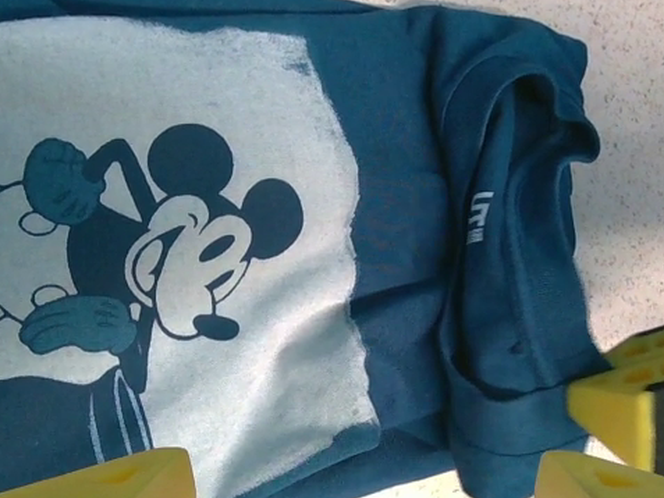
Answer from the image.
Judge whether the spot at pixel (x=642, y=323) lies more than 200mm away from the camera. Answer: yep
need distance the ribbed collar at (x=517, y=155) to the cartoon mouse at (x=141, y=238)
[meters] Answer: approximately 0.158m
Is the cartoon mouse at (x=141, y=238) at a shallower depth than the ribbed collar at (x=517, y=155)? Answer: yep
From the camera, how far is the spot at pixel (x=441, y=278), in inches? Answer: approximately 9.3in
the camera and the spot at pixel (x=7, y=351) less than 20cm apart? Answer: yep
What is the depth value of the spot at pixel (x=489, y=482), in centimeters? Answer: approximately 21.1cm
